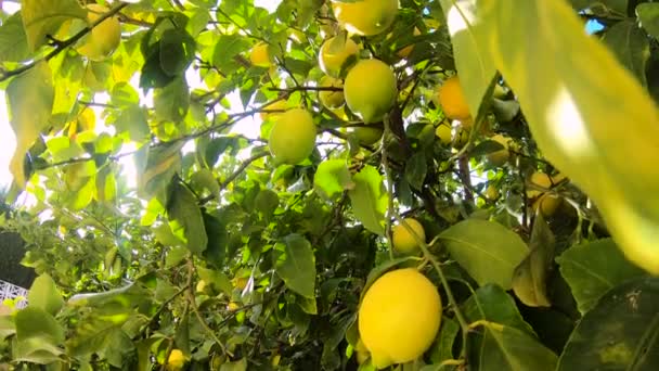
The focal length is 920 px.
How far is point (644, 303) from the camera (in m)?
0.65
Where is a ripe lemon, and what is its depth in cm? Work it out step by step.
Pixel: (371, 90)
Opposite edges: (370, 60), (370, 123)
Size in pixels = 123 − 60 = 63 px
Actual size ≈ 6.8 cm
Distance from the camera = focal length × actual size ÷ size in pixels = 920 × 6.8 ÷ 63 = 99.3 cm
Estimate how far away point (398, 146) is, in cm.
120.4
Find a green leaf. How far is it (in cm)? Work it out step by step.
Pixel: (28, 112)
Opposite edges: (16, 182), (38, 62)
Size in pixels = √((38 − 16)² + (182 − 62)²) = 122 px
Actual size ≈ 10.9 cm
Distance from the camera = focal length × actual size ÷ size in pixels = 920 × 10.9 ÷ 122 = 82.2 cm
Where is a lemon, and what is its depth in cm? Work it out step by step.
Pixel: (399, 317)
Opposite edges: (380, 368), (416, 270)
Size in pixels = √((416 − 380)² + (368 − 270)²) = 104 px
Actual size ≈ 8.8 cm
Distance from the camera = focal length × actual size ÷ size in pixels = 920 × 8.8 ÷ 104 = 77.8 cm
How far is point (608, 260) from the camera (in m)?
0.71
